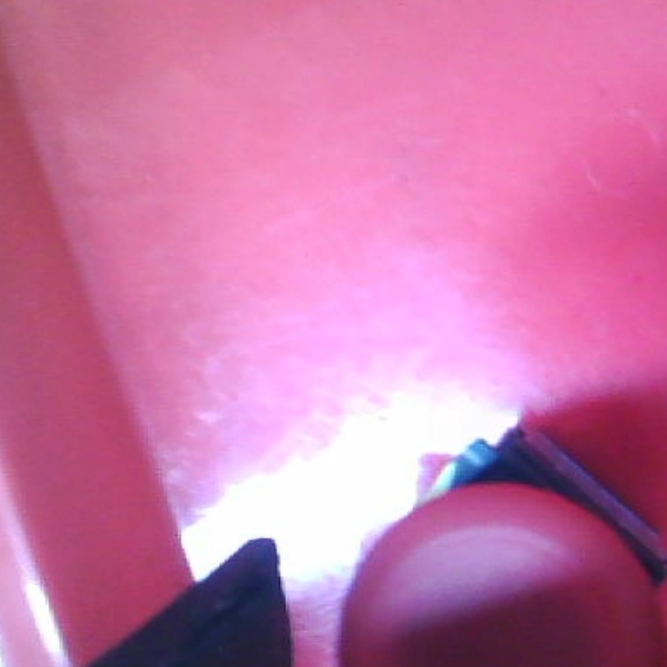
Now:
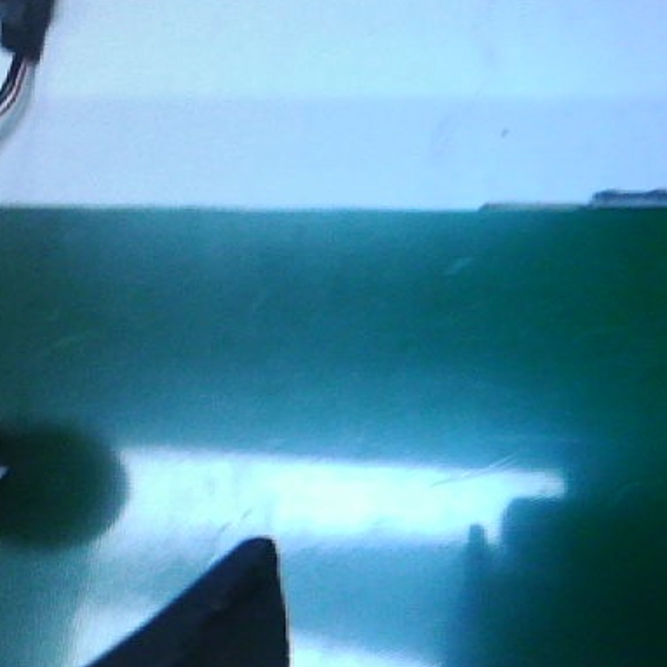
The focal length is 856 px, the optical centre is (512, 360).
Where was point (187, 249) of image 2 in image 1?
out of view
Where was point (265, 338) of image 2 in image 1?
out of view
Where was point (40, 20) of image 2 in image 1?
out of view
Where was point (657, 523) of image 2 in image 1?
out of view
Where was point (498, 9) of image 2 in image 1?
out of view
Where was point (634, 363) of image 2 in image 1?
out of view
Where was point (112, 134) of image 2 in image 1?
out of view
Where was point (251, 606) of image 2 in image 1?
on the gripper
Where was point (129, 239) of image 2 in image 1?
out of view
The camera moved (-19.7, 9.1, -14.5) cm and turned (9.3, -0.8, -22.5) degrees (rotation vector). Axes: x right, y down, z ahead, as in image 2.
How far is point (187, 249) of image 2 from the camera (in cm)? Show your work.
Same point in image 1: out of view, so can't triangulate
Depth ≈ 25.6 cm
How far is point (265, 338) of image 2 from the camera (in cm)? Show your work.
Same point in image 1: out of view, so can't triangulate
Depth ≈ 24.9 cm
